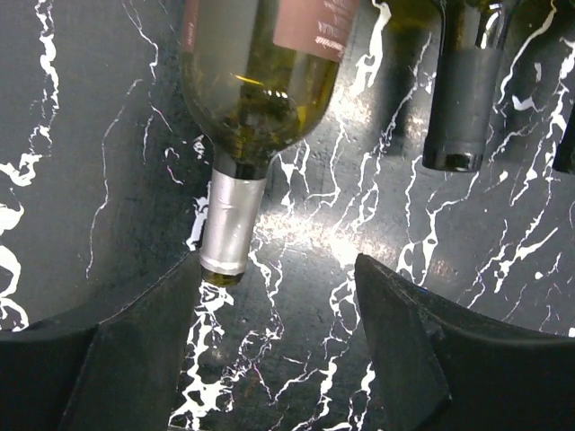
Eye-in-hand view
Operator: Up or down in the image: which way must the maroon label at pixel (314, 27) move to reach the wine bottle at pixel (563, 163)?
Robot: down
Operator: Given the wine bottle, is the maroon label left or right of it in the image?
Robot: left
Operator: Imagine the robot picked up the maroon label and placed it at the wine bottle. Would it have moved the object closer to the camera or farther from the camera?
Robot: farther
